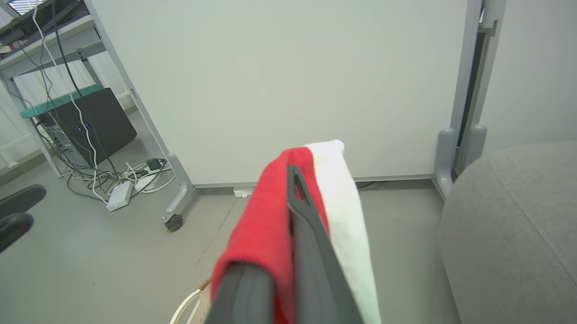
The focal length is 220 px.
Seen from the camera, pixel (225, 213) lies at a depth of 87.3 cm.
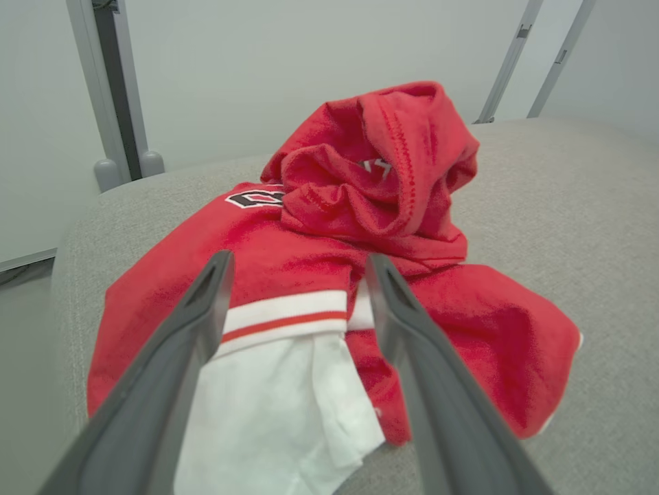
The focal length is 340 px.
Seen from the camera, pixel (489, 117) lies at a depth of 118.7 cm.
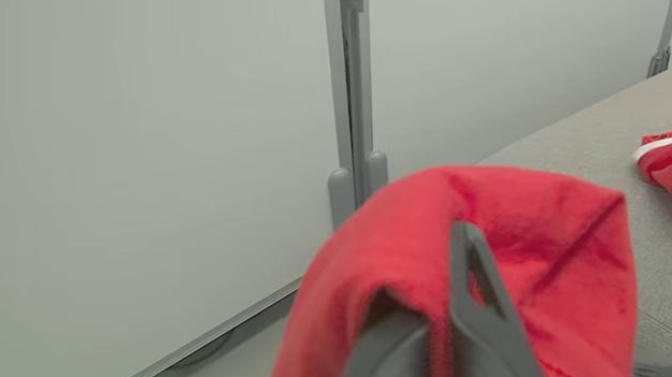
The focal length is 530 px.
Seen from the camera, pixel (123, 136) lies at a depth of 63.0 cm.
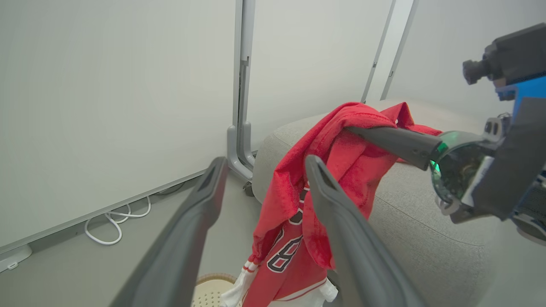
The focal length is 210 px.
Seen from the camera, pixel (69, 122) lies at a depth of 47.8 cm.
